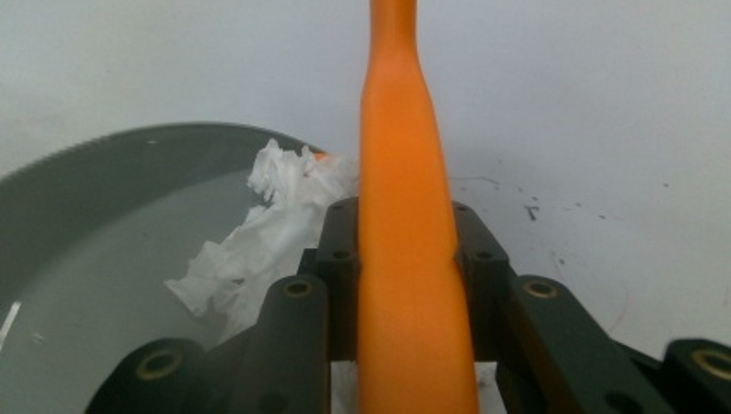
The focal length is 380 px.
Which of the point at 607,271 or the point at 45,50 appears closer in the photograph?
the point at 607,271

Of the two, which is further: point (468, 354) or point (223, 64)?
point (223, 64)

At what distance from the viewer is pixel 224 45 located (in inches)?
10.02

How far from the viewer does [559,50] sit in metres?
0.23

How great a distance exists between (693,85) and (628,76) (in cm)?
3.2

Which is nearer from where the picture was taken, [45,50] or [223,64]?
[223,64]

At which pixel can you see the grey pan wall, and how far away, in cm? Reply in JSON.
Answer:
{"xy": [111, 181], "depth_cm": 17.6}

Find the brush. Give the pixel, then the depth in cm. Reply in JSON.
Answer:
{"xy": [402, 173], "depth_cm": 9.9}

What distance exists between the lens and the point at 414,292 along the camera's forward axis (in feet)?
0.26

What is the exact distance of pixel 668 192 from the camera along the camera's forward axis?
0.17 meters

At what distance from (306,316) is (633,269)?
14.5cm

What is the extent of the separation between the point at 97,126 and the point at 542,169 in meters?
0.25

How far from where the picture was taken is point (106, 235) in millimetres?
174

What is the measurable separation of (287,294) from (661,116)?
217 mm

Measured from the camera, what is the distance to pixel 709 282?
0.14m

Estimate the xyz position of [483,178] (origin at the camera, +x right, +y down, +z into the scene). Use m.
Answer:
(0.056, -0.013, 0.178)

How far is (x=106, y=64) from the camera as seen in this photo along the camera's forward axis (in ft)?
0.82

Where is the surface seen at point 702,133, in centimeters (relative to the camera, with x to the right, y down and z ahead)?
(16.7, -3.6, 18.4)

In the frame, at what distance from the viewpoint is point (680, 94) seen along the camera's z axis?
200 mm
